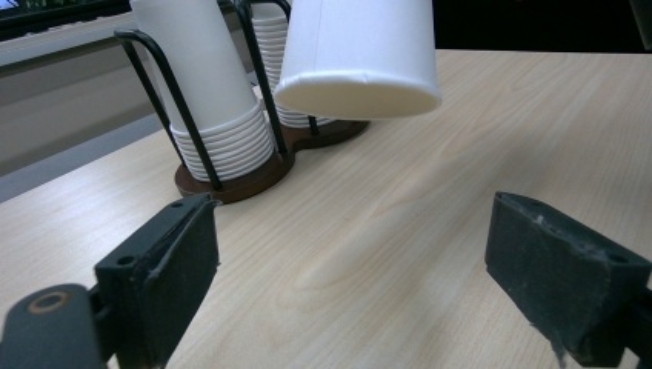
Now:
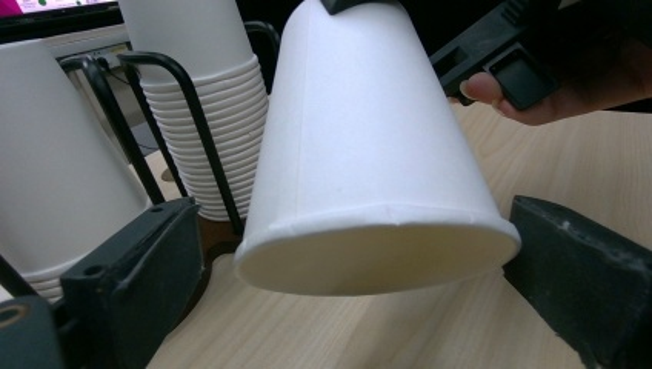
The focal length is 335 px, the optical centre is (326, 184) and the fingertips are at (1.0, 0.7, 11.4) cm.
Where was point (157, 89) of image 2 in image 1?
[266, 23]
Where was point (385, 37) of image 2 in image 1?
out of view
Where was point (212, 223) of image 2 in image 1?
[293, 129]
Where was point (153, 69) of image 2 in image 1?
[265, 7]
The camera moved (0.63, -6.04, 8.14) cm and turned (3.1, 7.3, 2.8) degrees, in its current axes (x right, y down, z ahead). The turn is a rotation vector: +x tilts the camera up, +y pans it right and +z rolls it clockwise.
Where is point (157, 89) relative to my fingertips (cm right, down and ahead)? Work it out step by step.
Same point in image 1: (266, 23)
Lens distortion: small
With the camera's turn undone = (266, 23) rotated by (-3.1, -7.3, -2.8) degrees = (215, 44)
Disparity in x = 215 - 157 = 58 px
Pixels from centre = 215 - 326 = -111 px
Depth = (focal length * move right - pixels from centre * move ahead) / disparity = (335 * 0.63 - (-111) * 8.14) / 58 = (211.05 - (-903.54)) / 58 = 1114.59 / 58 = 19.2 cm
Right of the camera = (x - centre x) * depth / focal length = (157 - 326) * 19.2 / 335 = -9.7 cm
Down from the camera = (y - centre y) * depth / focal length = (89 - 184) * 19.2 / 335 = -5.4 cm
Offset = (right, down, depth) - fingertips = (-9.7, -5.4, 19.2) - (1.0, 0.7, 11.4) = (-10.7, -6.1, 7.8) cm
Would the fingertips close on that exact spot? no
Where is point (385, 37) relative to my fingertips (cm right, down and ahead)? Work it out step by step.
Same point in image 1: out of view, so can't triangulate
Estimated depth ≈ 9.9 cm
Right of the camera = (x - centre x) * depth / focal length = (385 - 326) * 9.9 / 335 = 1.7 cm
Down from the camera = (y - centre y) * depth / focal length = (37 - 184) * 9.9 / 335 = -4.3 cm
Offset = (right, down, depth) - fingertips = (1.7, -4.3, 9.9) - (1.0, 0.7, 11.4) = (0.7, -5.0, -1.5) cm
Would the fingertips close on that exact spot? no
